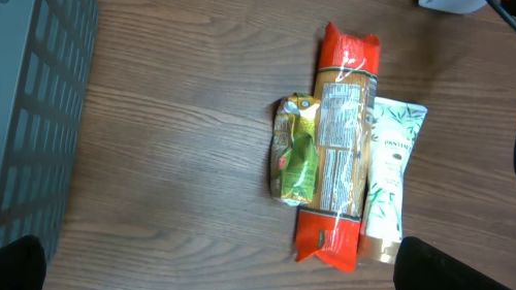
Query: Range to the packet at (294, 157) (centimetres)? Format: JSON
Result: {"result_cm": 38.9}
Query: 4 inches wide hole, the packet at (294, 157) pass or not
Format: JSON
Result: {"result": true}
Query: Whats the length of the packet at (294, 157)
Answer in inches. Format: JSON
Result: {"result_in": 5.1}
